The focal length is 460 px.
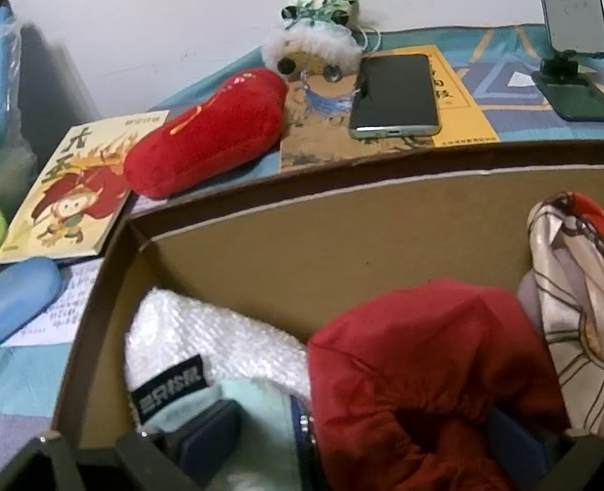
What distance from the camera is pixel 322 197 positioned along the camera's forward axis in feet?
0.60

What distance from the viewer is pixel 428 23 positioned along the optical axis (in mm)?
480

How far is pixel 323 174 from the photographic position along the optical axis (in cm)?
17.9

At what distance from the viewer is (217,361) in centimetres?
14.5

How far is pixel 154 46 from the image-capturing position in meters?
0.52

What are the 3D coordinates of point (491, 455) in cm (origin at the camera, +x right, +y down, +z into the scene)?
(5.5, 6.1, 11.7)

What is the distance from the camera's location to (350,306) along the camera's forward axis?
212 millimetres

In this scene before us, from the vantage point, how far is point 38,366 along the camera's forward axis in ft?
0.98

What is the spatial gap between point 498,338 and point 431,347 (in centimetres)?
2.1

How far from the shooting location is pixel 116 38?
507 millimetres

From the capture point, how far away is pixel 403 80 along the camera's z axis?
1.399ft

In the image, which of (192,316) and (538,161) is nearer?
(192,316)

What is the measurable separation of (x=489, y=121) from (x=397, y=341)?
0.31 metres

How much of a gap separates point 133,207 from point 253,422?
1.035 feet

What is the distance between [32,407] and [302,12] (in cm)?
43.0

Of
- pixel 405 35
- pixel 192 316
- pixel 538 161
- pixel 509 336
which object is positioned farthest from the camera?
pixel 405 35

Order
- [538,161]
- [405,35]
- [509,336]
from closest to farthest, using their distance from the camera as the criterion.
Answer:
[509,336]
[538,161]
[405,35]

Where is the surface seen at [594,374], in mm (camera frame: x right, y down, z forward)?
(81, 35, 107)

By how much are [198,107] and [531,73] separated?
34.2 centimetres

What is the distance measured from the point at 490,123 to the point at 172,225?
310 mm

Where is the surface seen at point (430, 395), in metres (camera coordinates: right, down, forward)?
(0.039, 0.046, 0.131)

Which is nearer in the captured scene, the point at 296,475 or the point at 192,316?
the point at 296,475

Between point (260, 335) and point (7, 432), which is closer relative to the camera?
point (260, 335)
